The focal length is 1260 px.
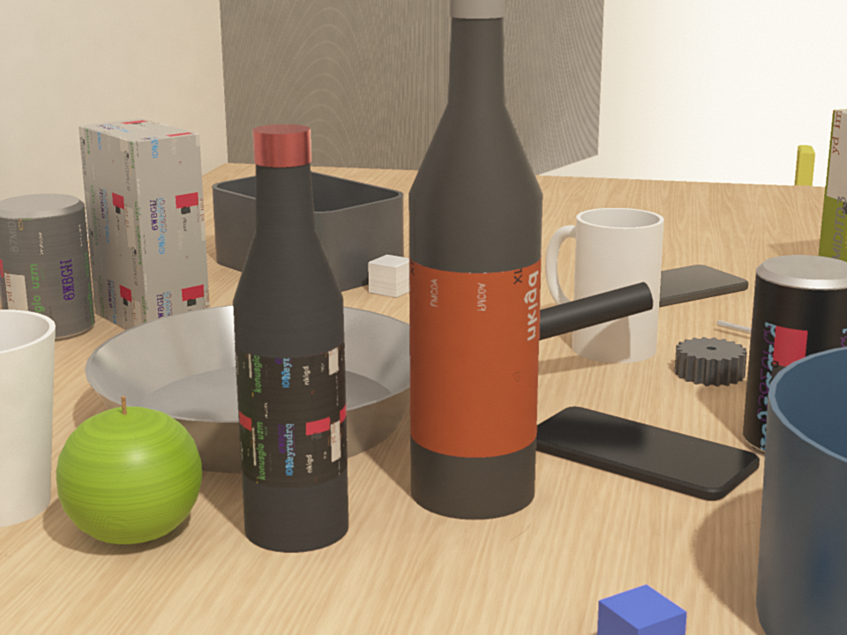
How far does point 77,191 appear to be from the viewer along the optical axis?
1322 millimetres

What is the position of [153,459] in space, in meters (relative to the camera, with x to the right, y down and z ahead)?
(-0.145, 0.076, 0.680)

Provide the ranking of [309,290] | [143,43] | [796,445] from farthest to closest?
[143,43]
[309,290]
[796,445]

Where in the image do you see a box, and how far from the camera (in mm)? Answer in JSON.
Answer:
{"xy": [144, 220], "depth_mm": 1007}

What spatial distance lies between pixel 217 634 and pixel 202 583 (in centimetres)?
5.2

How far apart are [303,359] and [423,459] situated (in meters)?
0.12

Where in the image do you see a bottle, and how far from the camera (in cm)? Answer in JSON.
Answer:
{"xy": [475, 290], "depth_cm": 69.4}

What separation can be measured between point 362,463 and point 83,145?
0.42 meters

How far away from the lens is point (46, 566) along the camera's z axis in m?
0.69

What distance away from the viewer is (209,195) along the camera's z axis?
1.55m

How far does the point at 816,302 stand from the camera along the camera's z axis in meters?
0.77

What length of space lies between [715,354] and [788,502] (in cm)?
36.7

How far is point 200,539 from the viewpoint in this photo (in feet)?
2.35

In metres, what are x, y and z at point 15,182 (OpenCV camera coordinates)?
(-0.387, -0.128, 1.199)

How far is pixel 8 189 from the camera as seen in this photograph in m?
1.19

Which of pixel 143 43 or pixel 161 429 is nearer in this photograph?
pixel 161 429

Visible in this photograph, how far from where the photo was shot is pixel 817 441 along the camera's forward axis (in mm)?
683

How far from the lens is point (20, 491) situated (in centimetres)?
73.0

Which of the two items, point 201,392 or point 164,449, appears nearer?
point 164,449
